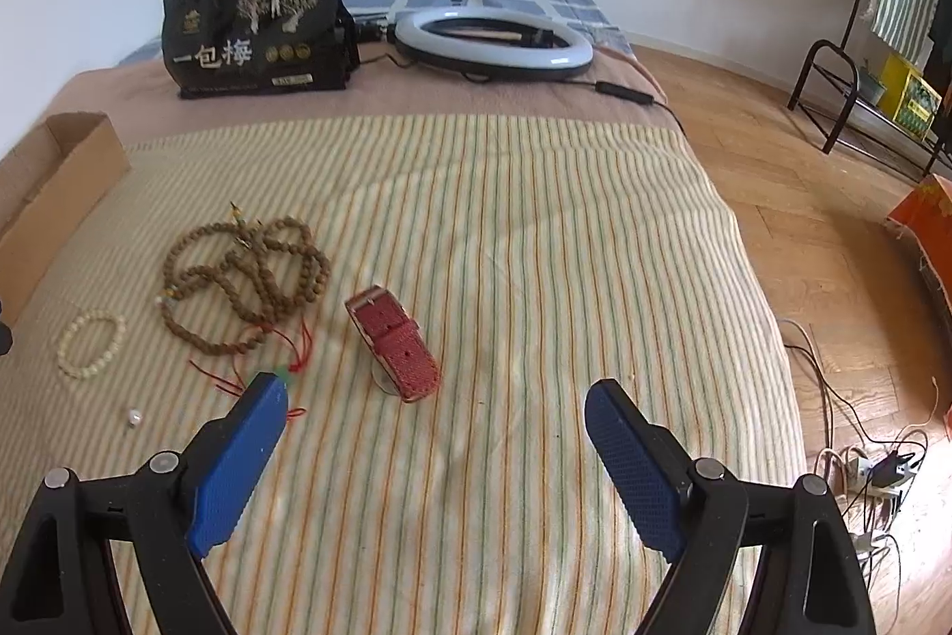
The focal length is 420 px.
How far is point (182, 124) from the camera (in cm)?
39.4
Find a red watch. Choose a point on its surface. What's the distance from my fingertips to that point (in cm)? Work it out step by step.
Where the fingertips would meet: at (434, 377), depth ≈ 12.9 cm
Red watch: at (395, 342), depth ≈ 17.3 cm
Ahead = object depth - fingertip depth = 17.3 - 12.9 = 4.4 cm
Right of the fingertips ≈ -1.6 cm
Down from the fingertips ≈ -0.3 cm
Distance = √(ahead² + right² + down²) = √(4.4² + (-1.6)² + (-0.3)²) = 4.7 cm
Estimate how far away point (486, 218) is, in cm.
28.6
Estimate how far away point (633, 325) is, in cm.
23.1
